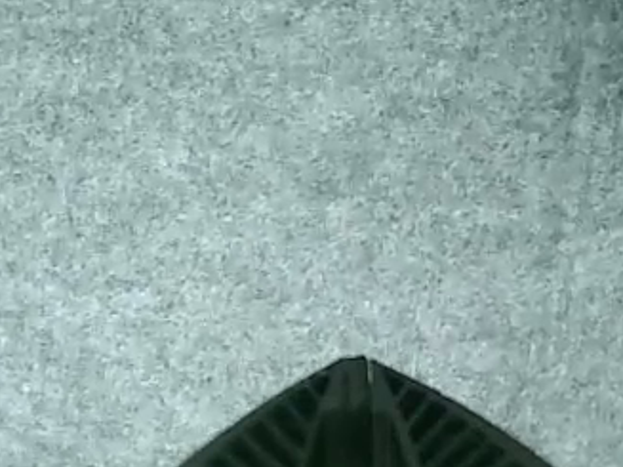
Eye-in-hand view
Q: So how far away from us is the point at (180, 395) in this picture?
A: Somewhere near 267 mm.
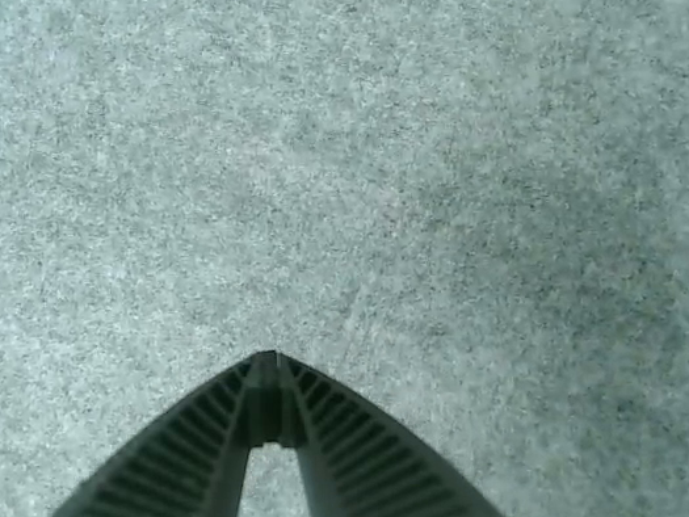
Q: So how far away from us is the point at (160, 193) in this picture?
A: Somewhere near 283 mm.
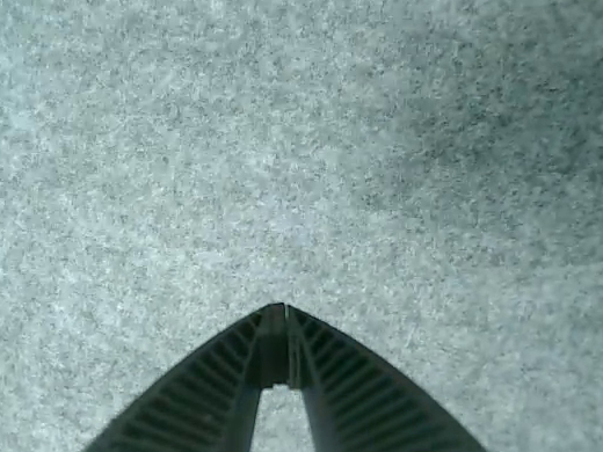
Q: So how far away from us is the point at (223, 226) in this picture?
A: Somewhere near 209 mm.
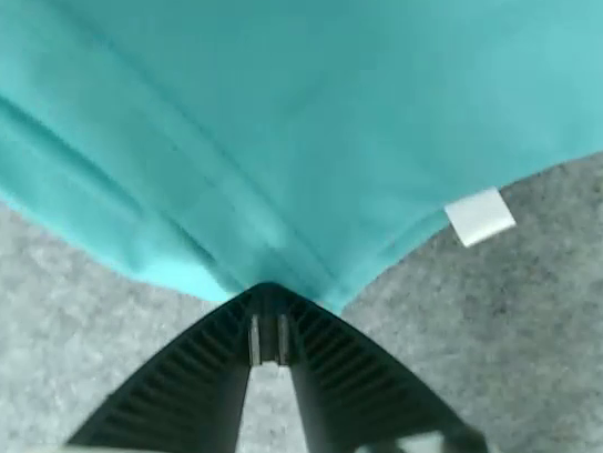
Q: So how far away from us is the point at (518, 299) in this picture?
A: Somewhere near 165 mm.
